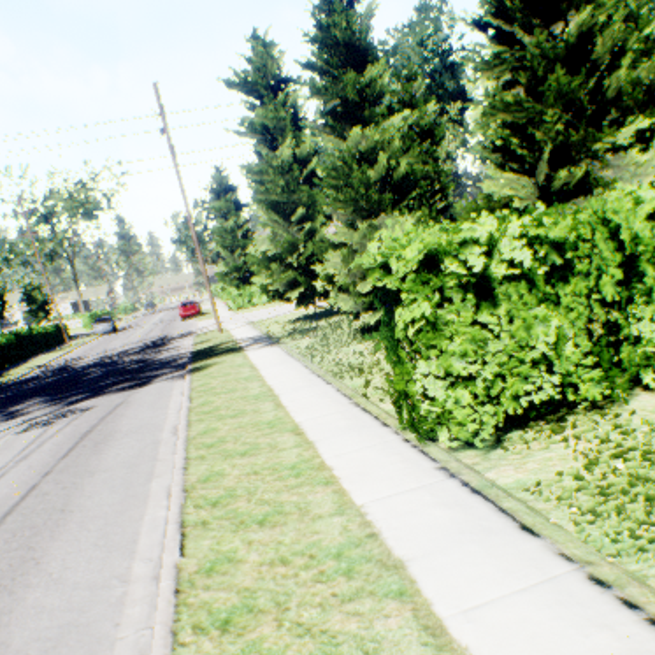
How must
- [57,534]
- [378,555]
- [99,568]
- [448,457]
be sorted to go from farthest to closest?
[57,534] → [448,457] → [99,568] → [378,555]

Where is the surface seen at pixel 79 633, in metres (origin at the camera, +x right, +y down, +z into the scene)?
(-2.20, 2.72, 4.75)

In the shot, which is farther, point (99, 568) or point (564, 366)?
point (564, 366)

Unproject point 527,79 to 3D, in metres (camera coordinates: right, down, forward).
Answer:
(4.57, -5.45, 13.54)

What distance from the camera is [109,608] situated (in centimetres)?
507

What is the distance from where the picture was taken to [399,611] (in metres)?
3.88

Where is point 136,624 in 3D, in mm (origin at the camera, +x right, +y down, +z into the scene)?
(-1690, 2625, 4705)

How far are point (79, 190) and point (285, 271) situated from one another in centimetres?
6051

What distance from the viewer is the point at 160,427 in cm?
1211

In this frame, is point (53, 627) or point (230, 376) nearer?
point (53, 627)

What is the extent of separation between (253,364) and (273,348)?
2.79 m

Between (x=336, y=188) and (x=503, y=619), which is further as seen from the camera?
(x=336, y=188)

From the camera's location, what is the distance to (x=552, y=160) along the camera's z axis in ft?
47.0

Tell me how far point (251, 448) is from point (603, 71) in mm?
11563

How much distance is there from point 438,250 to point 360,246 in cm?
1142

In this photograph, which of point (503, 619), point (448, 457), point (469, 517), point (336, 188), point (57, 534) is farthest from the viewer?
point (336, 188)

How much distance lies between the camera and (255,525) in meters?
5.92

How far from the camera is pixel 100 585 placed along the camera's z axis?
556 cm

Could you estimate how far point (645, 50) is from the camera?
20898 mm

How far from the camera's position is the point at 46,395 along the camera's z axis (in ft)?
68.4

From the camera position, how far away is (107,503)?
316 inches

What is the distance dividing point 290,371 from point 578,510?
10.5m

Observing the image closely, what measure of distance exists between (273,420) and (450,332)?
4.42 m
